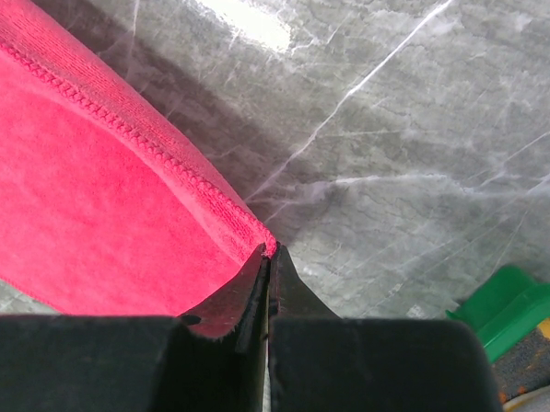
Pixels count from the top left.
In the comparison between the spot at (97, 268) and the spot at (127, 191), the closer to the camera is the spot at (127, 191).
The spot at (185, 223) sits 9.2 in from the camera.
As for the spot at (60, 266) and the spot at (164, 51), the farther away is the spot at (60, 266).
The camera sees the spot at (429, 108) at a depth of 8.3 in.
